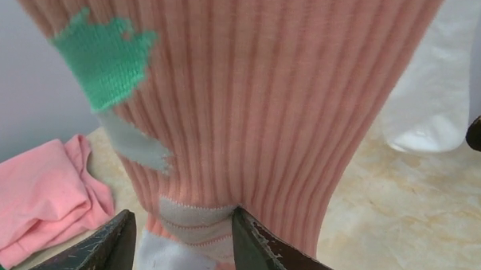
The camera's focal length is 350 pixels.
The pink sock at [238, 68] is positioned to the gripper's right.
